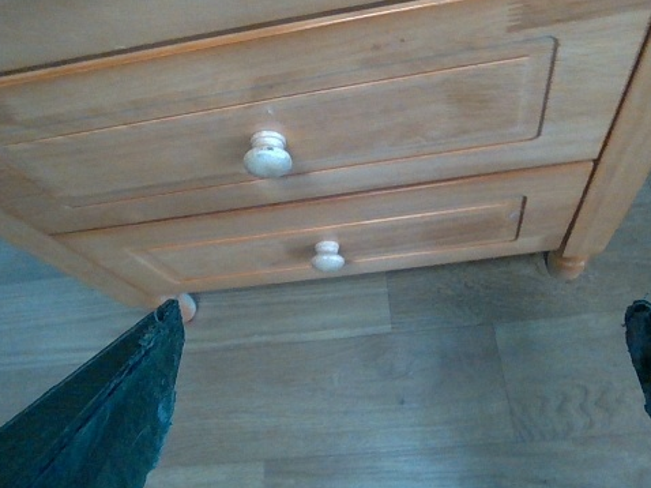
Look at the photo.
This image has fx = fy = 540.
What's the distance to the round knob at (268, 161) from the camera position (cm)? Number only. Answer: 27.4
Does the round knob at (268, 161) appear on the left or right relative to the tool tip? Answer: left
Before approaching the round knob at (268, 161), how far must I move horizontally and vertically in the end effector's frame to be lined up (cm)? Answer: 4.9 left; 5.4 down
